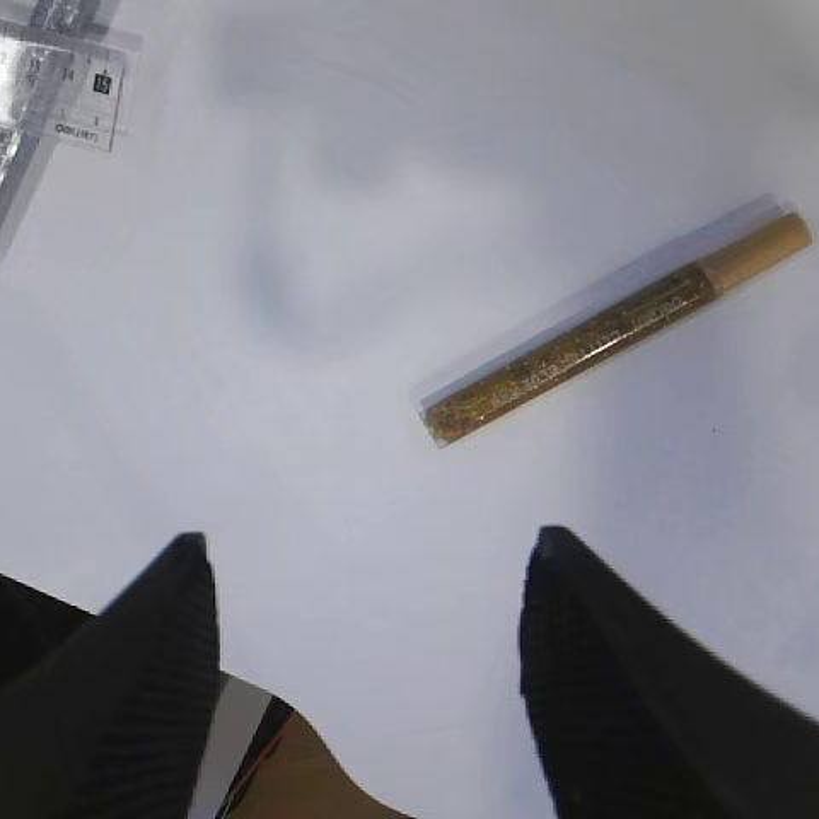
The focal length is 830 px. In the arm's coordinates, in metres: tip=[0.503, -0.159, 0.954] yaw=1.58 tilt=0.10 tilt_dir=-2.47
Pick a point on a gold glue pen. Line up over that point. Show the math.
Gold glue pen: at (666, 302)
Going straight down, the gripper lands at: (385, 288)
Offset right in the picture: about 0.086 m
Offset up in the picture: about -0.001 m
Picture right, in the arm's axes = (cos(yaw), sin(yaw)) = (cos(1.58), sin(1.58)) = (-0.009, 1.000)
Picture up, in the arm's axes = (-sin(yaw), cos(yaw)) = (-1.000, -0.009)
Move = offset right * picture right + offset up * picture up = 0.086 * (-0.009, 1.000) + (-0.001) * (-1.000, -0.009) = (0.000, 0.086) m
Target = tip + move = (0.503, -0.159) + (0.000, 0.086) = (0.503, -0.073) m
Length of the move = sqrt(0.000^2 + 0.086^2) = 0.086 m
Lined up before the move (within 0.02 m)? 0.086 >= 0.02, so no
